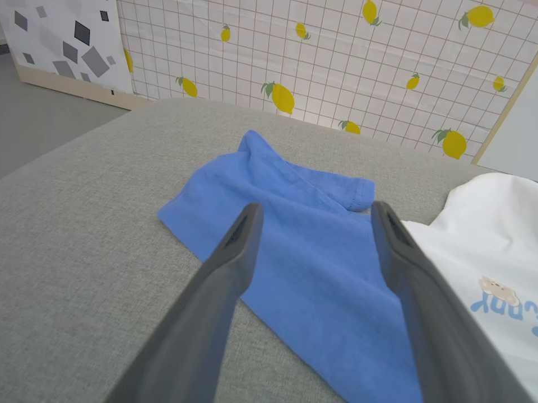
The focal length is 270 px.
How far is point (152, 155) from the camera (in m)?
0.282
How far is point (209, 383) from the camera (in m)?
0.061
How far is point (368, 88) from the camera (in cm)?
84.2
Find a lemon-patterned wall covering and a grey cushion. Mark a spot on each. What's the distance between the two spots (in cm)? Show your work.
Lemon-patterned wall covering: at (397, 71), depth: about 79.8 cm
Grey cushion: at (71, 270), depth: about 17.3 cm
Gap in the image plane: about 58.2 cm
Depth gap = 79.8 - 17.3 = 62.5 cm
Distance = sqrt(gap in the image plane^2 + depth gap^2) = sqrt(58.2^2 + 62.5^2) = 85.4 cm
